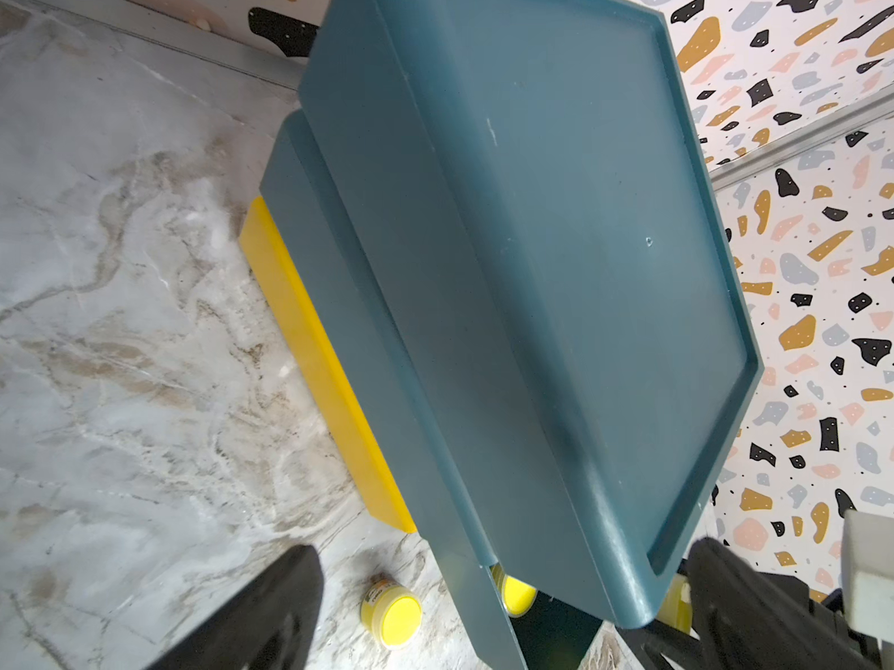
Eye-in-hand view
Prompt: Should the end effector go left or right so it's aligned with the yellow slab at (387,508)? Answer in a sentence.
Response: To bring the tool in line with the yellow slab at (387,508), nudge it left.

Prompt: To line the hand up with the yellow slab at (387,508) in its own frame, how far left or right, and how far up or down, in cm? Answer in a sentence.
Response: In the gripper's own frame, pointing the fingers straight at the yellow slab at (387,508) calls for a shift of 7.4 cm left and 10.8 cm down.

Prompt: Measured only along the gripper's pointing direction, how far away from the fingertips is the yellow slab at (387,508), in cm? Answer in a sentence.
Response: Measured along the approach axis, the fingertips are short of the yellow slab at (387,508) by 11.0 cm.

